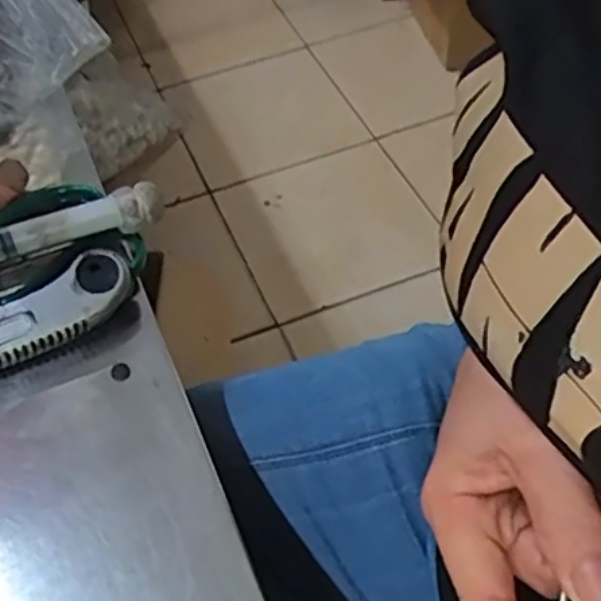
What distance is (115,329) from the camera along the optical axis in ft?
1.443

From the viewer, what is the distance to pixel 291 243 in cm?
166.6

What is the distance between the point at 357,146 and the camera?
5.999 ft

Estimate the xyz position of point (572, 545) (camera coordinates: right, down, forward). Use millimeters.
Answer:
(90, 82, 255)

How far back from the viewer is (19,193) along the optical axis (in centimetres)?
48.9

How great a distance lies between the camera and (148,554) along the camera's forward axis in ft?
1.146

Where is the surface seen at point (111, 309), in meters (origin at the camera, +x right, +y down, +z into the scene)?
(-0.106, 0.005, 0.427)

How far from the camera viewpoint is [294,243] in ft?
5.471

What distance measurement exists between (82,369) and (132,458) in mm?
69

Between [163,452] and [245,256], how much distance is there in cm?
122.2

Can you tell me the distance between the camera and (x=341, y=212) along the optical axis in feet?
5.663

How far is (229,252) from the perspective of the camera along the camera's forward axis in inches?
62.49

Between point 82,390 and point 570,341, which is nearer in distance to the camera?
point 570,341

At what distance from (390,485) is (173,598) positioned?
0.149 meters

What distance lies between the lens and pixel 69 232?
1.481 ft

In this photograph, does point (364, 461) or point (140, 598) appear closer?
point (140, 598)

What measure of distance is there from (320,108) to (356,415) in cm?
154.0

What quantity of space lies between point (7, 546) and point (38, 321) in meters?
0.120

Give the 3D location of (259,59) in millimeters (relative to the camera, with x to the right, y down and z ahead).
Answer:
(-108, -623, 2029)

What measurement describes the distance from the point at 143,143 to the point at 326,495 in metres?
1.469

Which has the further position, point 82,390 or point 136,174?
point 136,174

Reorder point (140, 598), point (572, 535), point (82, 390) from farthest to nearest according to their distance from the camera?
point (82, 390), point (140, 598), point (572, 535)

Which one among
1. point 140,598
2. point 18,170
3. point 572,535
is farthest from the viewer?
point 18,170
